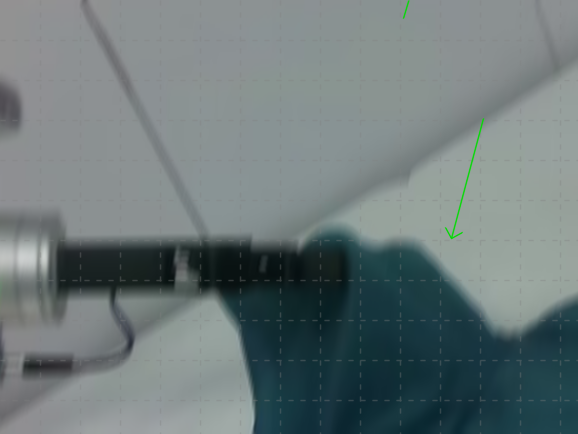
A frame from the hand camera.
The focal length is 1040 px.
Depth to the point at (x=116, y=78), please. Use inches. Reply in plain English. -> Measured from the camera, the point at (x=116, y=78) is 33.9 inches away.
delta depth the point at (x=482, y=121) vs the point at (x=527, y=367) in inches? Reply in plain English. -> Depth-wise, the point at (x=482, y=121) exceeds the point at (x=527, y=367) by 18.5 inches.
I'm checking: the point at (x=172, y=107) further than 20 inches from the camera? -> Yep.
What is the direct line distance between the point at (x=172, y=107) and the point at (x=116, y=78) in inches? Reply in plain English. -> The segment joining the point at (x=172, y=107) and the point at (x=116, y=78) has a length of 2.1 inches.
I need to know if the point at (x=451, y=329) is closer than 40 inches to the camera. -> Yep.
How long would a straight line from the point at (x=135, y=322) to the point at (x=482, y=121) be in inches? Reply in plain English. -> In the real scene, the point at (x=135, y=322) and the point at (x=482, y=121) are separated by 15.2 inches, point to point.
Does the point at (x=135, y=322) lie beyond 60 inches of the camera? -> Nope.
